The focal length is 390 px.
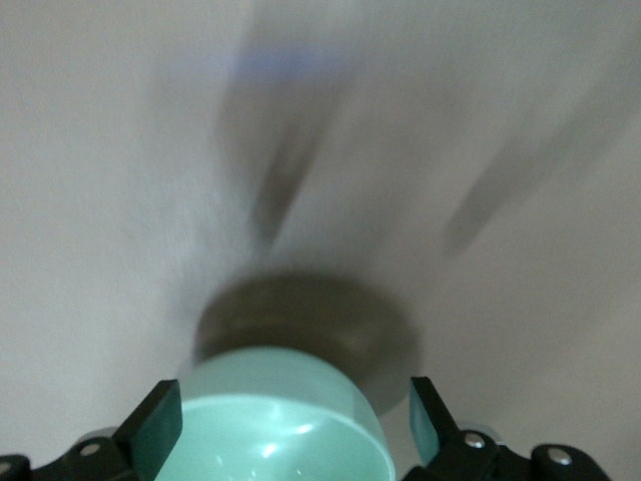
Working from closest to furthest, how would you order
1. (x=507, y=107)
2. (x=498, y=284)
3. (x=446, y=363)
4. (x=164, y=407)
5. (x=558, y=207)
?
(x=164, y=407), (x=507, y=107), (x=558, y=207), (x=498, y=284), (x=446, y=363)

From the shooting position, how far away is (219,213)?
17.9 centimetres

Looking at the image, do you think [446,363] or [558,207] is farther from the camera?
[446,363]

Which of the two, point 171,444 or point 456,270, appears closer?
point 171,444

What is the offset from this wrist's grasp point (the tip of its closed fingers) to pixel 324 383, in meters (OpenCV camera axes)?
(0.011, 0.006, 0.015)

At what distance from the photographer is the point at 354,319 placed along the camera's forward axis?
209 millimetres

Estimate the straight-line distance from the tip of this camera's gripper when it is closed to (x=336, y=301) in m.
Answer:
0.052

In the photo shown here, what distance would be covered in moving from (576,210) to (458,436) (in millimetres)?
123

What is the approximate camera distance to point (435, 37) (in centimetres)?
14.0

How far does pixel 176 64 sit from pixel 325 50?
0.186ft

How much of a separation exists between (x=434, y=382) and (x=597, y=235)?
120 mm

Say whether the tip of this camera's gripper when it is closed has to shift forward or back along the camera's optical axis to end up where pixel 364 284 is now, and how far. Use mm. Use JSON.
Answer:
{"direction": "forward", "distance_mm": 34}

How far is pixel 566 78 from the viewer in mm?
146

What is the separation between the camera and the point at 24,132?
6.37 inches

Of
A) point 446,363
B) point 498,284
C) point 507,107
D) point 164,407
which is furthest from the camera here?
point 446,363

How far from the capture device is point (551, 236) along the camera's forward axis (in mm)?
181

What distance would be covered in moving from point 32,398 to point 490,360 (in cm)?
28.8

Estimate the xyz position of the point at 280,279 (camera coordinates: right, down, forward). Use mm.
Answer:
(-21, 19, 197)

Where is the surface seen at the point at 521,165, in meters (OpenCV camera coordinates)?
(0.085, -0.033, 0.164)

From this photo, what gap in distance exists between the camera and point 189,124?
0.158 m

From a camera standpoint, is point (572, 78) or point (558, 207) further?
point (558, 207)

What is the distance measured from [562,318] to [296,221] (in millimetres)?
151

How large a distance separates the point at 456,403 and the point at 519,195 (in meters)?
0.142

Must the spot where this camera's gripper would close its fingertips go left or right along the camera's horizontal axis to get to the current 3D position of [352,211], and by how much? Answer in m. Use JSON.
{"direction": "right", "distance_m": 0.024}

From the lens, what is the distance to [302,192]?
0.173 meters

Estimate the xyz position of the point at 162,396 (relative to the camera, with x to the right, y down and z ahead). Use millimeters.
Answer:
(-56, 53, 133)

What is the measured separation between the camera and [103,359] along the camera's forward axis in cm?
23.0
